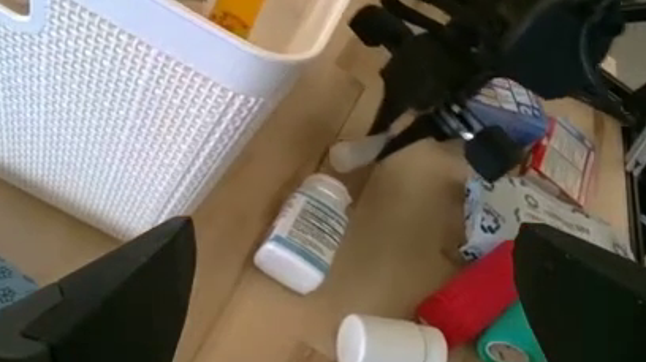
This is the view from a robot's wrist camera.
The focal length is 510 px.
fingertips → the small white pill bottle located at x=295, y=255: 0.228 meters.
gripper translation to the teal roll: 0.140 meters right / 0.215 meters down / 0.211 meters forward.
